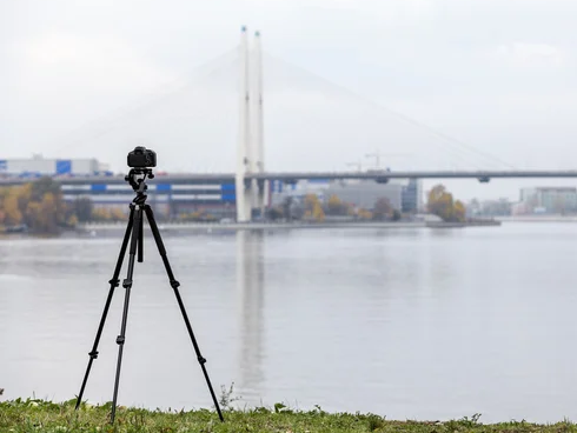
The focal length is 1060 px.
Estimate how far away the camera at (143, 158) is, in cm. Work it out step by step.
Edge pixels: (126, 157), (156, 157)
Physical size ≈ 16.8 cm
Size in pixels = 156 - 126 = 30 px
Distance = focal length × physical size / size in pixels = 1060 × 16.8 / 30 = 593.6 cm
